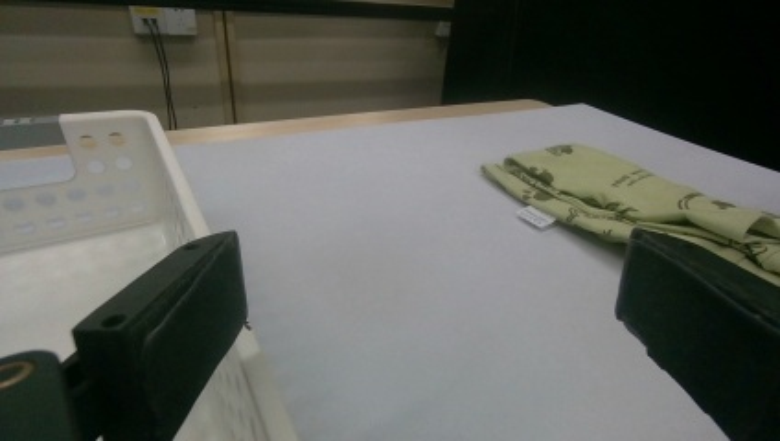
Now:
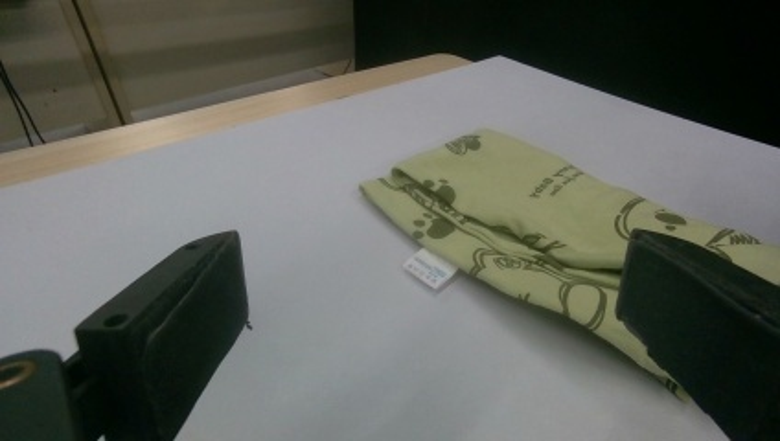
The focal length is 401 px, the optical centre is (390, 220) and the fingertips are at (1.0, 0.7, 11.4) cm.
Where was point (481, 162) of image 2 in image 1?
[573, 161]
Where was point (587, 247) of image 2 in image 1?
[655, 213]
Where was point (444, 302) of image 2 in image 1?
[546, 237]
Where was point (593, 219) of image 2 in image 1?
[660, 200]
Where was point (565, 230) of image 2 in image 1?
[638, 205]
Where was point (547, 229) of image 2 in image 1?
[624, 202]
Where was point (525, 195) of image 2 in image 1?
[608, 183]
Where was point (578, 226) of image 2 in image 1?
[649, 203]
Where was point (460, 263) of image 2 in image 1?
[559, 214]
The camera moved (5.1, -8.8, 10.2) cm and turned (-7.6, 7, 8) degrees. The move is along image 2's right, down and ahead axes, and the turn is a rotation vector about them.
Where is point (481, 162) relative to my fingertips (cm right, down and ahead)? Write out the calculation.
Same point in image 1: (573, 161)
Lens distortion: small
Without the rotation = (573, 161) rotated by (7.6, -7, -8) degrees = (508, 88)
Disparity in y = 88 - 162 = -74 px
Pixels from centre = 88 - 220 = -132 px
Depth = (focal length × move down - pixels from centre × move ahead) / disparity = (401 × (-8.8) - (-132) × 10.2) / (-74) = (-3528.8 - (-1346.4)) / (-74) = -2182.4 / (-74) = 29.5 cm
Right of the camera = (x - centre x) × depth / focal length = (481 - 390) × 29.5 / 401 = 6.7 cm
Down from the camera = (y - centre y) × depth / focal length = (162 - 220) × 29.5 / 401 = -4.3 cm
Offset = (right, down, depth) - fingertips = (6.7, -4.3, 29.5) - (1.0, 0.7, 11.4) = (5.7, -5.0, 18.1) cm
Between the fingers? no
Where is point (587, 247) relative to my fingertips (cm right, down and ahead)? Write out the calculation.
Same point in image 1: (655, 213)
Lens distortion: small
Without the rotation = (655, 213) rotated by (7.6, -7, -8) degrees = (586, 130)
Disparity in y = 130 - 247 = -117 px
Pixels from centre = 130 - 220 = -90 px
Depth = (focal length × move down - pixels from centre × move ahead) / disparity = (401 × (-8.8) - (-90) × 10.2) / (-117) = (-3528.8 - (-918)) / (-117) = -2610.8 / (-117) = 22.3 cm
Right of the camera = (x - centre x) × depth / focal length = (587 - 390) × 22.3 / 401 = 11.0 cm
Down from the camera = (y - centre y) × depth / focal length = (247 - 220) × 22.3 / 401 = 1.5 cm
Offset = (right, down, depth) - fingertips = (11.0, 1.5, 22.3) - (1.0, 0.7, 11.4) = (10.0, 0.8, 10.9) cm
Between the fingers? no
